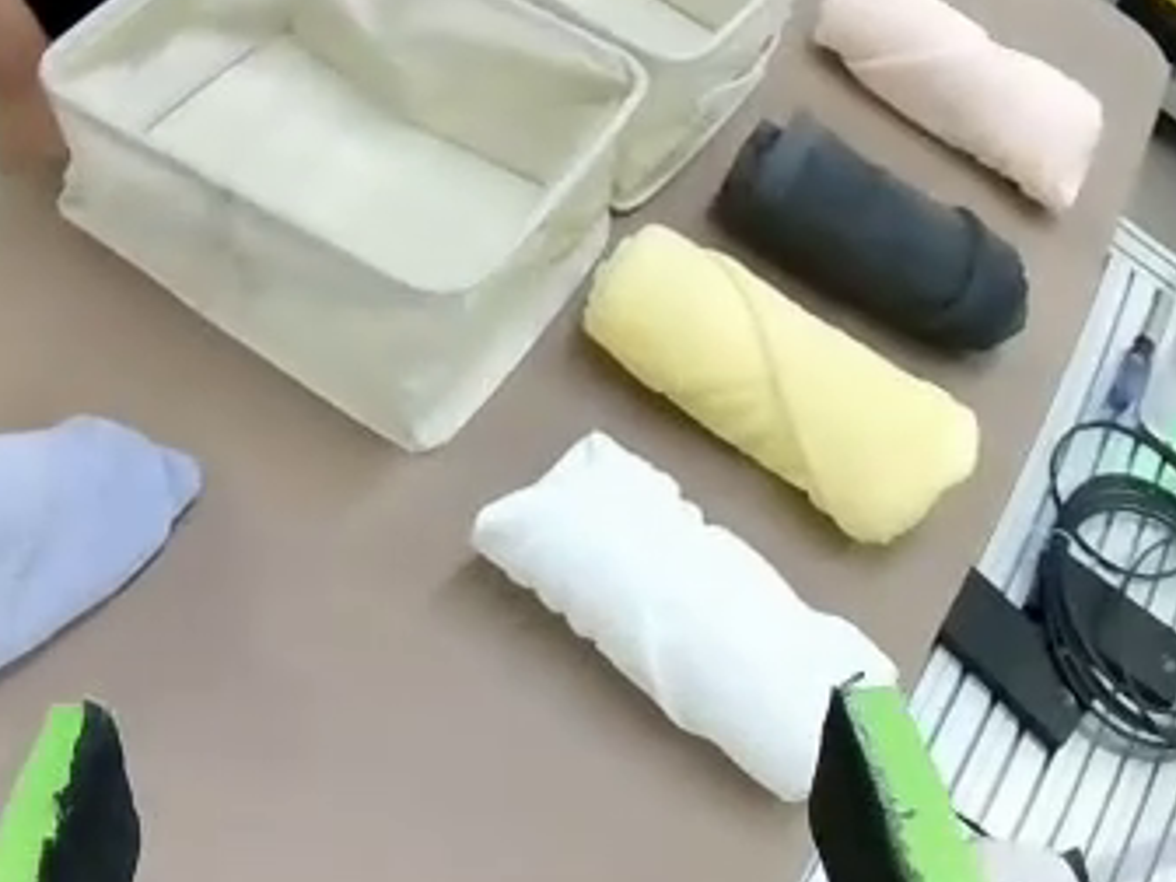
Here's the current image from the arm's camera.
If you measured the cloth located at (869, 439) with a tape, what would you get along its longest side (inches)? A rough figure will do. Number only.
9
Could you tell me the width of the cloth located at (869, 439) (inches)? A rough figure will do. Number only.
3
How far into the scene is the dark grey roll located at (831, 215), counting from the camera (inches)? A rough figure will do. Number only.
29
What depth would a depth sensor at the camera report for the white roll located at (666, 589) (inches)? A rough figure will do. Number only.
24
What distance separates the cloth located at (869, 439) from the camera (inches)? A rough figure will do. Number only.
26
